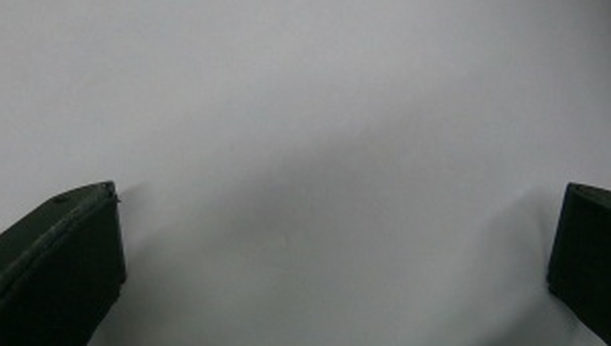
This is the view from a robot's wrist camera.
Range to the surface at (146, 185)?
The depth is 0.130 meters.

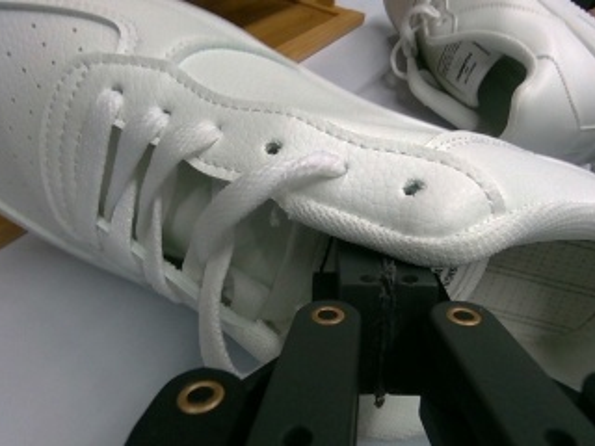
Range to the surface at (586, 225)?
The depth is 0.084 meters.

